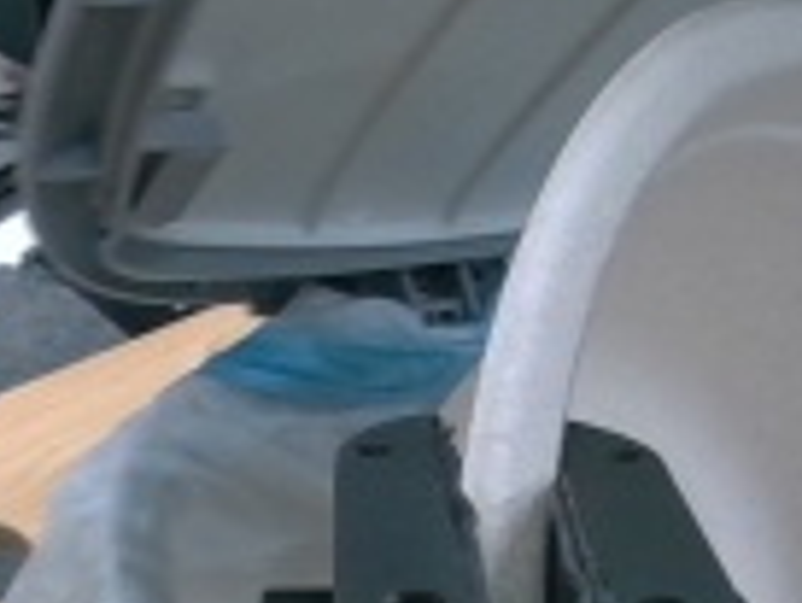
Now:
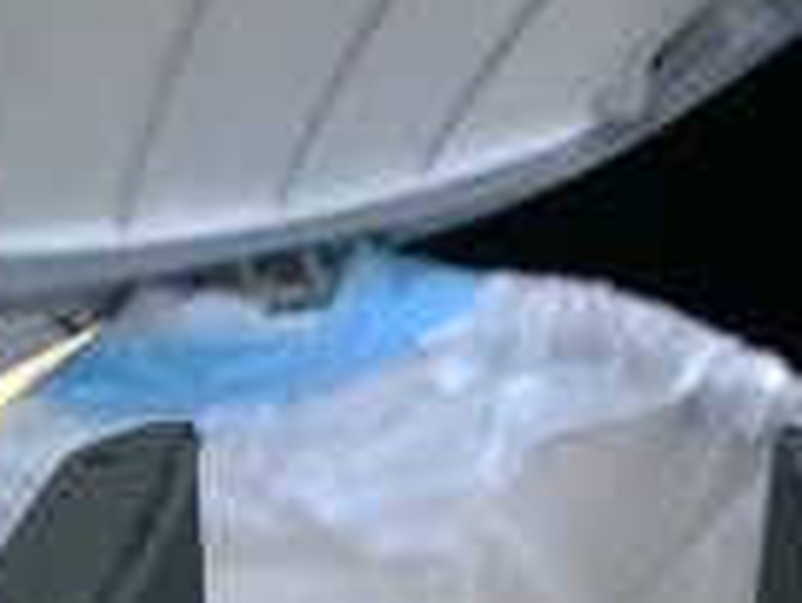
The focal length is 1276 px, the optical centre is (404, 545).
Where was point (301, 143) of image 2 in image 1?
[479, 167]
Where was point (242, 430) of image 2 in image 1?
hidden
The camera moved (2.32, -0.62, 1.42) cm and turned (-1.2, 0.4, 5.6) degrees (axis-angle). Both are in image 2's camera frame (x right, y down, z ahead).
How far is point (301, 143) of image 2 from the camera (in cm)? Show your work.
Match in image 1: (479, 167)
Lens distortion: small
Corrected for the turn = (479, 167) rotated by (1.2, -0.4, -5.6) degrees = (432, 133)
Shift in x = 432 − 301 = 131 px
Pixels from centre = 432 − 404 = 28 px
Depth = (focal length × move right − pixels from centre × move ahead) / shift = (1276 × 2.32 − 28 × 1.42) / 131 = (2960.32 − 39.76) / 131 = 2920.56 / 131 = 22.3 cm
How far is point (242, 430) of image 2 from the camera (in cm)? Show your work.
Match in image 1: hidden, so can't triangulate
Estimated depth ≈ 24.1 cm
